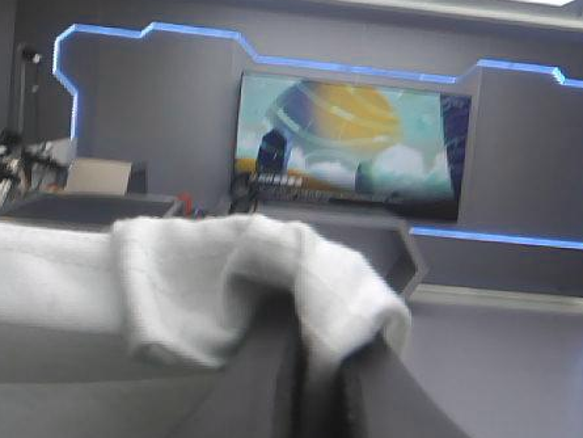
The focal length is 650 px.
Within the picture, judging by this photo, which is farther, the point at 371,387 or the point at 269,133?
the point at 269,133

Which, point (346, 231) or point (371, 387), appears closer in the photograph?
point (371, 387)

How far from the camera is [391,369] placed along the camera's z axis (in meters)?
0.093

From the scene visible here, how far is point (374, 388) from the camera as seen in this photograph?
87 mm

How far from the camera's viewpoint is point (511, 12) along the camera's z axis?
515.4cm

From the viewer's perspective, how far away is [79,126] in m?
4.720

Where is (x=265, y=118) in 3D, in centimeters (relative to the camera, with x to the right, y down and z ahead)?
(-19.9, -75.9, 485.5)

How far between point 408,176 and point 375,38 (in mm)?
1126

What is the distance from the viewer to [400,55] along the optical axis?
507.1 cm

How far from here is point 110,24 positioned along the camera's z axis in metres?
4.769

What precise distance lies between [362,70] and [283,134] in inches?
32.58

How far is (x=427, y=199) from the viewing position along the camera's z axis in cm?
506.5

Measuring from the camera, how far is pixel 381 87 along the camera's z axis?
5007 millimetres

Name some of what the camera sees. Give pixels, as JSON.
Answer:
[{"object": "T-shirt", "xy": [216, 281]}]

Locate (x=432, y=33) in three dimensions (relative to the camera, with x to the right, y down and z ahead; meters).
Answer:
(1.143, -1.498, 5.118)

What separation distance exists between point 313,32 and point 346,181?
1202mm

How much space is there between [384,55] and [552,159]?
164.1cm
